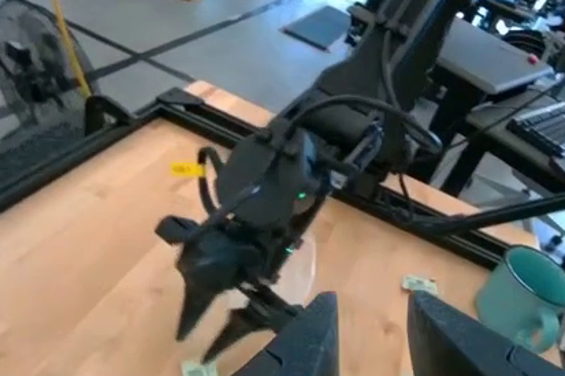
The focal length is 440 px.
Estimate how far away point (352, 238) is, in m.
0.672
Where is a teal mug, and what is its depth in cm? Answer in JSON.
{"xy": [527, 293], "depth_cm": 56.3}
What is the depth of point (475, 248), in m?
0.740
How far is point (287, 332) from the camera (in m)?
0.080
